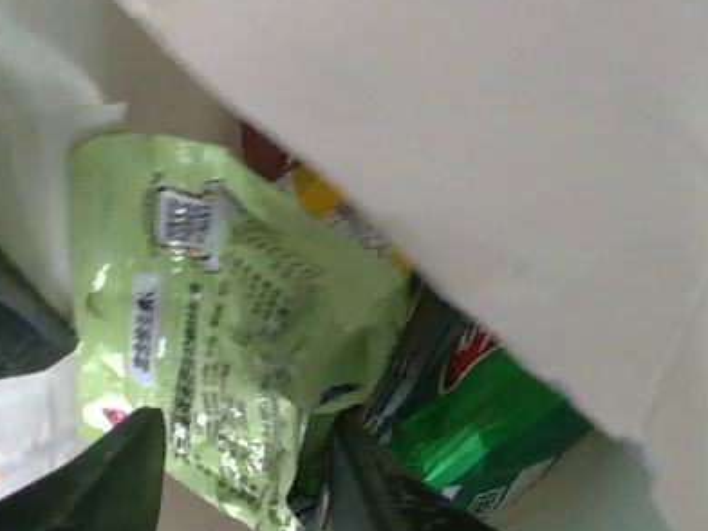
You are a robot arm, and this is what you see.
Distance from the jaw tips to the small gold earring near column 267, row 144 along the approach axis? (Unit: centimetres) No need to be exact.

no small gold earring visible

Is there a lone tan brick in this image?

no

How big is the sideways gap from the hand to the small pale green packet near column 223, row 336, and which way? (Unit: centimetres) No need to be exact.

left: 1 centimetre

